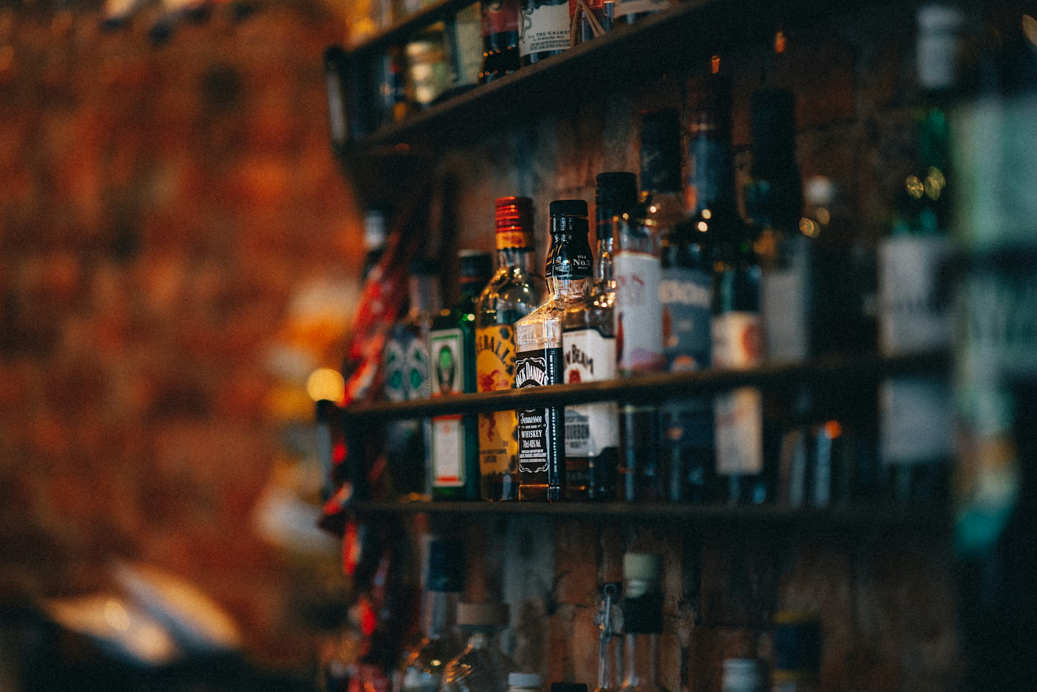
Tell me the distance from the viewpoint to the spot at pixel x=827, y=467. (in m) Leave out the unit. 1.24
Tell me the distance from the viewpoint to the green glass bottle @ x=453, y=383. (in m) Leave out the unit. 1.57
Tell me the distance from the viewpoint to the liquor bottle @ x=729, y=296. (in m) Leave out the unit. 1.27
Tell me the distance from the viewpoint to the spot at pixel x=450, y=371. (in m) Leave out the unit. 1.58
